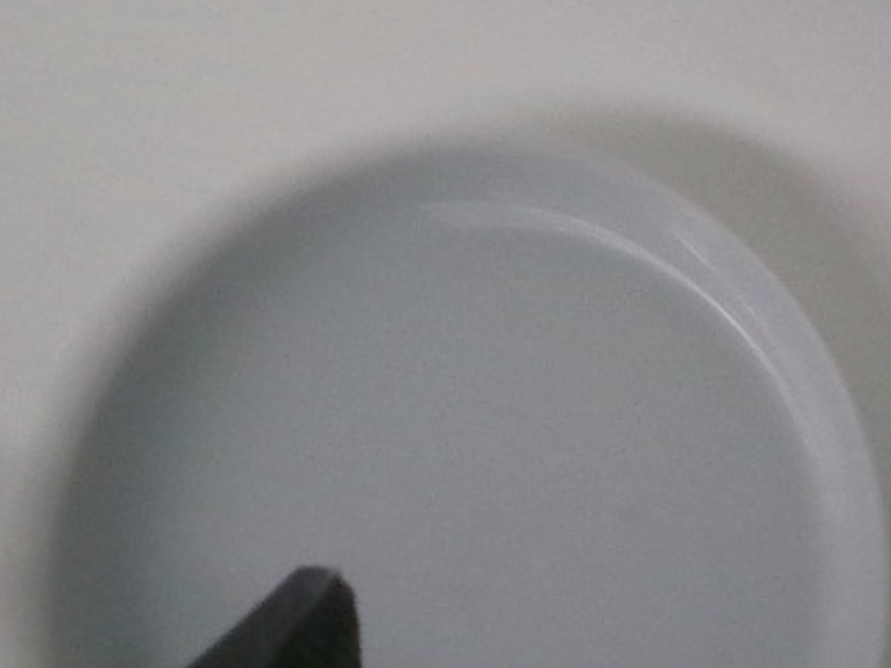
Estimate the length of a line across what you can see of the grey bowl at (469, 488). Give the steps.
True size ≈ 17.8 cm
Edges: (71, 481), (875, 481)
Size in pixels = 875 - 71 = 804 px
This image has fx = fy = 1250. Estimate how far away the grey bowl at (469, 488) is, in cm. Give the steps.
Distance = focal length · true size / size in pixels = 1250 · 17.8 / 804 = 27.7 cm
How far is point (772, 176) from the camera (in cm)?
27.4
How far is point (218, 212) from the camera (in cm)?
31.0
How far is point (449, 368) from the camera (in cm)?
27.5
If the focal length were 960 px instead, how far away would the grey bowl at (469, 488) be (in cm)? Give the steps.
Distance = focal length · true size / size in pixels = 960 · 17.8 / 804 = 21.3 cm
